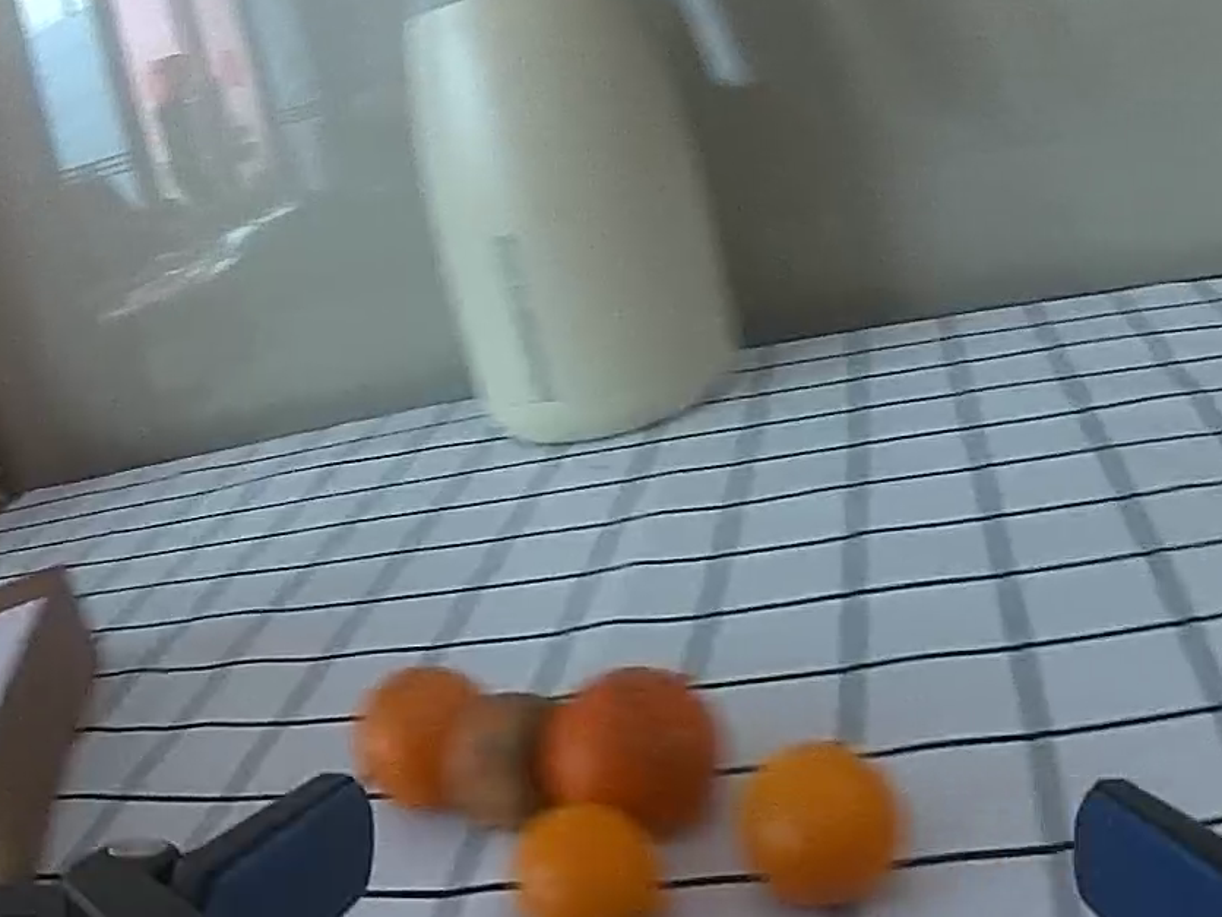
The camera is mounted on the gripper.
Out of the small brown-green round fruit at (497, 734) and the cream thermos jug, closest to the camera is the small brown-green round fruit.
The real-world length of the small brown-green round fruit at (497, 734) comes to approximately thirty-three millimetres.
